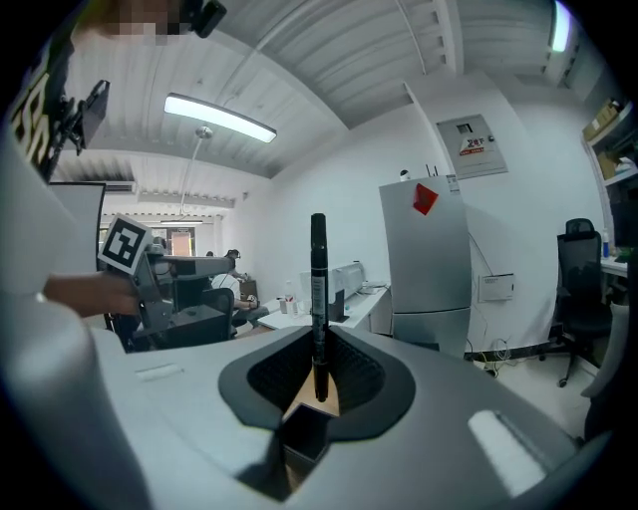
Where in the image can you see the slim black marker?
[317, 298]

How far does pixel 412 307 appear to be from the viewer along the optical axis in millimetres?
810

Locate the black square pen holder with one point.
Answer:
(305, 438)

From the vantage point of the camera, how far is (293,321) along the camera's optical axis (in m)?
0.787

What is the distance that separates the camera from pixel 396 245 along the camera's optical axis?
0.848 m

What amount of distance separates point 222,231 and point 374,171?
16.068ft

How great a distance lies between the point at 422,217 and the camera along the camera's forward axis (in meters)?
0.768

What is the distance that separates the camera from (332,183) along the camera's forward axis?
1.777 meters

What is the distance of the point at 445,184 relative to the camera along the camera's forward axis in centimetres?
69.2

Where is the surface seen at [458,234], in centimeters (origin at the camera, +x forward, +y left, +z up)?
(67.9, -77.8, 10.5)

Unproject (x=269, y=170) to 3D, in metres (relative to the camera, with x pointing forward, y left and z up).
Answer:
(2.583, 0.985, 1.572)

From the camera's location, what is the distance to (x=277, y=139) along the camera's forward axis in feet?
6.061

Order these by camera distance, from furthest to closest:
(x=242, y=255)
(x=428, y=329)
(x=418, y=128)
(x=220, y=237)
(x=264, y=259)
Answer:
1. (x=220, y=237)
2. (x=242, y=255)
3. (x=264, y=259)
4. (x=418, y=128)
5. (x=428, y=329)

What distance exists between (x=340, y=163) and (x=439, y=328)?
74.96 inches

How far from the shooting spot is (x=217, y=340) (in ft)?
2.257

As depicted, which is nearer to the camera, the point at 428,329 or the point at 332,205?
the point at 428,329

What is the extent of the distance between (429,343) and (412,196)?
906mm

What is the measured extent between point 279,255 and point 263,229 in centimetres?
70.0

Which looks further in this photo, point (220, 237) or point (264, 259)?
point (220, 237)
